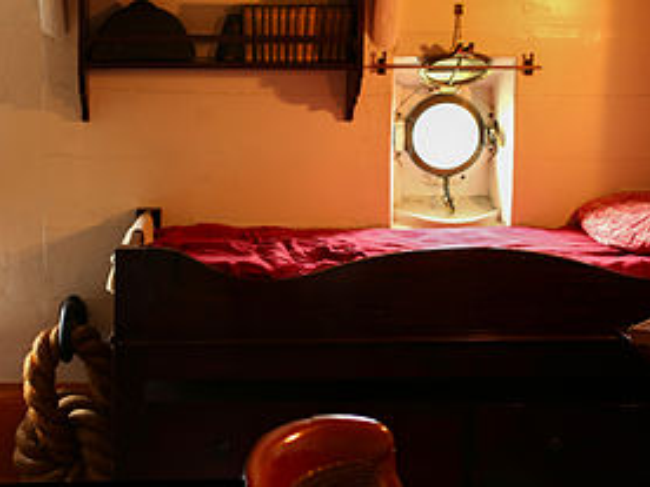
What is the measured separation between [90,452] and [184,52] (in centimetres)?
146

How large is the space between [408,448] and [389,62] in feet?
5.59

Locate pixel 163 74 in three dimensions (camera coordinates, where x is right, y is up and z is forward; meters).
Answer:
(-0.60, 0.62, 3.83)

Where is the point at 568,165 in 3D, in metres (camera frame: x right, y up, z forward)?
(0.91, 0.29, 4.08)

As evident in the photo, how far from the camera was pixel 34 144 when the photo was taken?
3775mm

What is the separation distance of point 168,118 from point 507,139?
4.28 ft

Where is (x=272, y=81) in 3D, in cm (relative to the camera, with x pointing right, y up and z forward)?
(-20, 60, 390)

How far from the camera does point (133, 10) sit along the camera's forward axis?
3.71 m

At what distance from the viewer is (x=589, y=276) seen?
111 inches

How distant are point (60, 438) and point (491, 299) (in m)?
1.44

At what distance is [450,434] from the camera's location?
2.76 metres

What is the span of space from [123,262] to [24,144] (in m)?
1.30

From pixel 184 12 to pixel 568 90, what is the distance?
57.8 inches

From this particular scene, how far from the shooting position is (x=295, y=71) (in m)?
3.89

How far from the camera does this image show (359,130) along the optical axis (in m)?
3.95

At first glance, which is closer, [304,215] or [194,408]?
[194,408]

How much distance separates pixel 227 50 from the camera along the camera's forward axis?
3.79m

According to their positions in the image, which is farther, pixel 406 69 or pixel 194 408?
pixel 406 69

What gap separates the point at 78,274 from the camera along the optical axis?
3.84 metres

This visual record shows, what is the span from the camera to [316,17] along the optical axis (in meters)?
3.75
